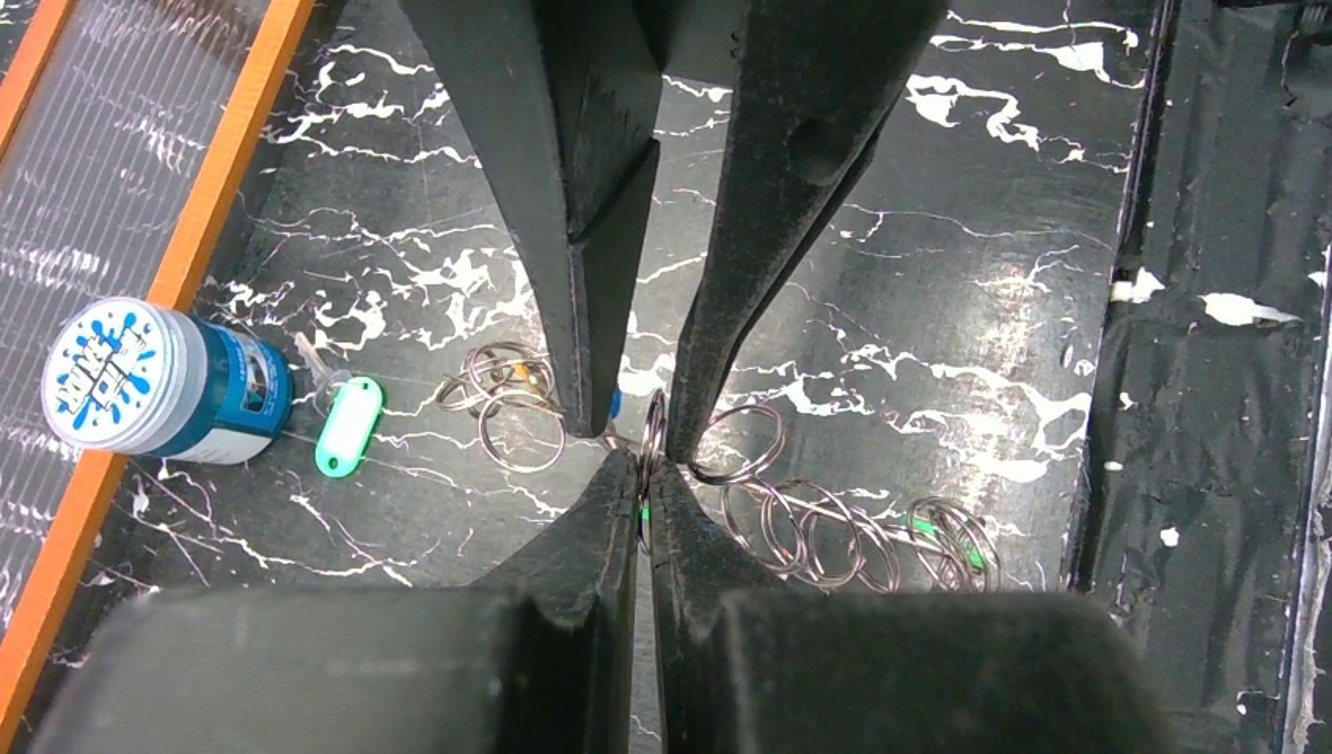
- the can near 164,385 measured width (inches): 2.4
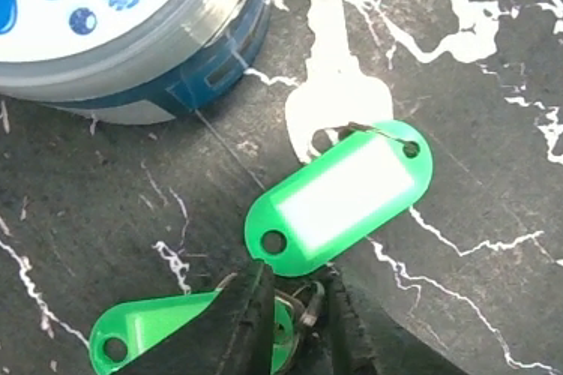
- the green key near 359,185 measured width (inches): 0.9
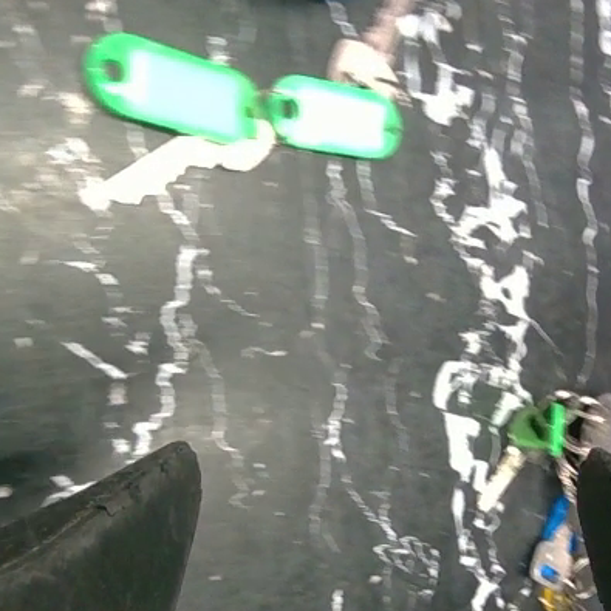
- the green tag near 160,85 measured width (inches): 0.9
